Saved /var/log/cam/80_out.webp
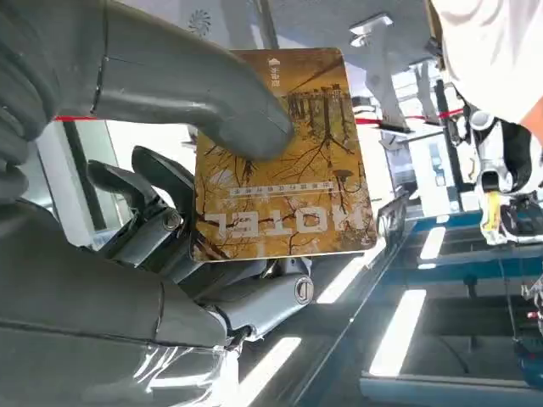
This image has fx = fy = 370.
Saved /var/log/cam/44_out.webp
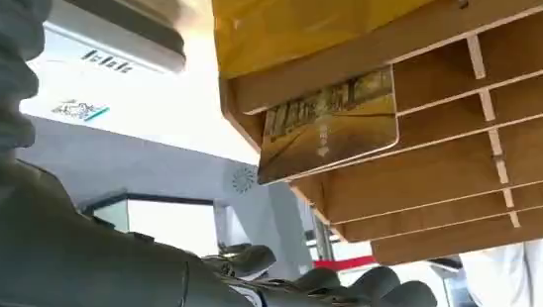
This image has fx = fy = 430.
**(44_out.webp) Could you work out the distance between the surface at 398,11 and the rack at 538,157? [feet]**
0.4 feet.

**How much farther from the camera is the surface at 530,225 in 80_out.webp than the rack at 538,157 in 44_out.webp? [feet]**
4.9 feet.

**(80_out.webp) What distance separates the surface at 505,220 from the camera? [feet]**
5.7 feet.

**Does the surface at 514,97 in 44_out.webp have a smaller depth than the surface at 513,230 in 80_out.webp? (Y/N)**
Y.

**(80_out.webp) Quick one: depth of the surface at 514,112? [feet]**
2.2 feet.

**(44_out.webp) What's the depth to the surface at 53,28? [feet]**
0.6 feet.

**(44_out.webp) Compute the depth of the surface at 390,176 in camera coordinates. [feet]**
0.8 feet.

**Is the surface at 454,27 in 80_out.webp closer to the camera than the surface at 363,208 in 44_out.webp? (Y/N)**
N.

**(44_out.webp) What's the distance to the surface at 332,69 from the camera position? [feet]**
0.5 feet.

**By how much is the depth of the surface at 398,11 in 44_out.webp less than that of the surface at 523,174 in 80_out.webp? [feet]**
4.6 feet.

